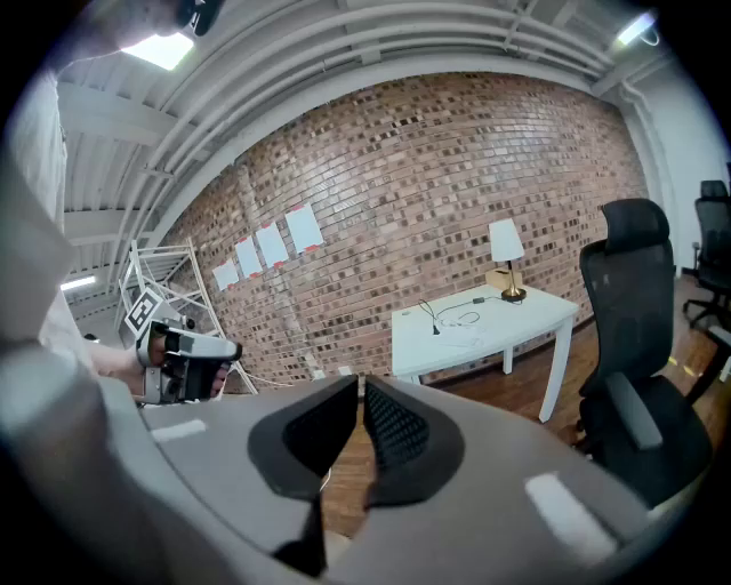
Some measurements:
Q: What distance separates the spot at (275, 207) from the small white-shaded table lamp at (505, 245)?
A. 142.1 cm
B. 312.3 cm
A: A. 142.1 cm
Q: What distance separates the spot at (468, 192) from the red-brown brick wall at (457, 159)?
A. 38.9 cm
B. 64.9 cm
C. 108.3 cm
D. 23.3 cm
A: D. 23.3 cm
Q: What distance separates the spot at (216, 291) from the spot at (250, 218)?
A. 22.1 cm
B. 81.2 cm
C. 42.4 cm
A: B. 81.2 cm
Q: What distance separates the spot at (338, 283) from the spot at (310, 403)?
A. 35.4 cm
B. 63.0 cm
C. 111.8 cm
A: C. 111.8 cm
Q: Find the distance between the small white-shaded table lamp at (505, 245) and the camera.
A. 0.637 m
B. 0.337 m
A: A. 0.637 m
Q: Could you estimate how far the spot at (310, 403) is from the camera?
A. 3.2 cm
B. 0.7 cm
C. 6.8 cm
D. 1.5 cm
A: C. 6.8 cm
